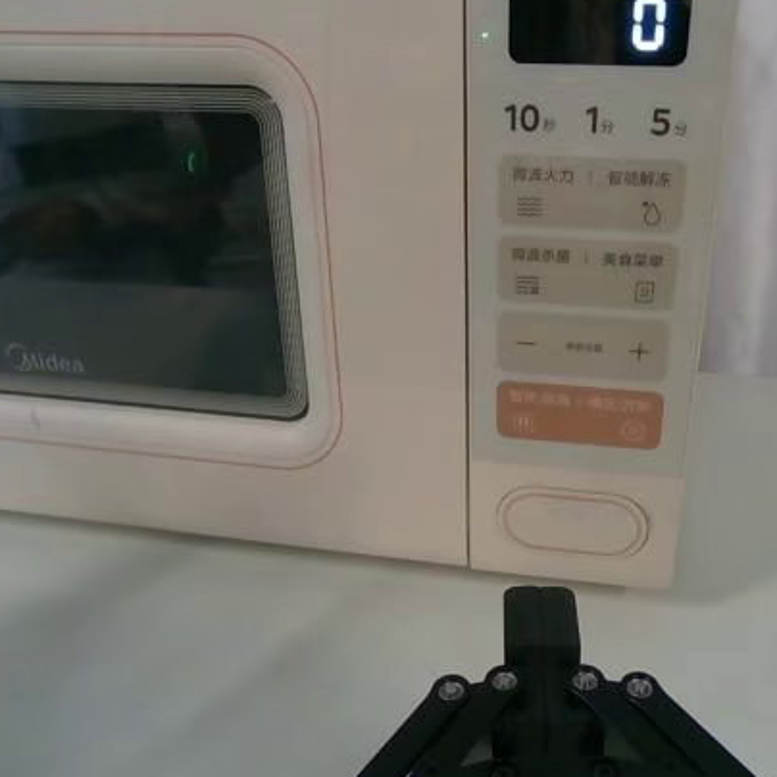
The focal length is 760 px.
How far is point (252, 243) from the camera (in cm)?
27.4
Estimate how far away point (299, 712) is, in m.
0.257
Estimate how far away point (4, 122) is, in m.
0.268
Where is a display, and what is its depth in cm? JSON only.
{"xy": [602, 24], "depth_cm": 22.0}
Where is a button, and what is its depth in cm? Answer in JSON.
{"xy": [576, 522], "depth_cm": 28.9}
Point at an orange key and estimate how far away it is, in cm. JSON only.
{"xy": [583, 414], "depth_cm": 27.1}
